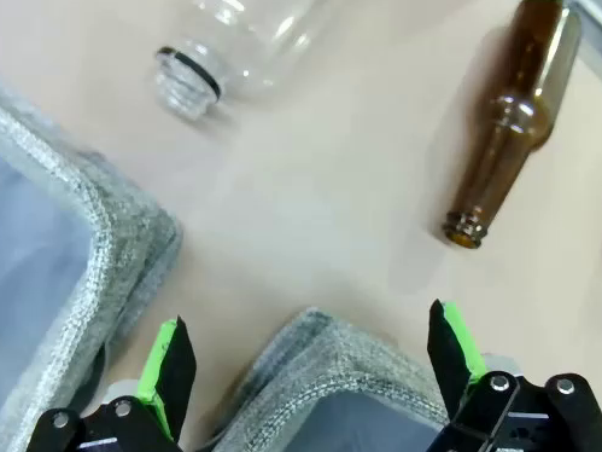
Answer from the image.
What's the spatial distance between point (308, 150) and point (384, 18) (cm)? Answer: ~10.4 cm
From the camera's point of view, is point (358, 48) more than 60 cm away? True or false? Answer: false
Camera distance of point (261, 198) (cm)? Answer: ~24.0 cm
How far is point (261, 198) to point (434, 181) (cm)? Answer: ~10.5 cm
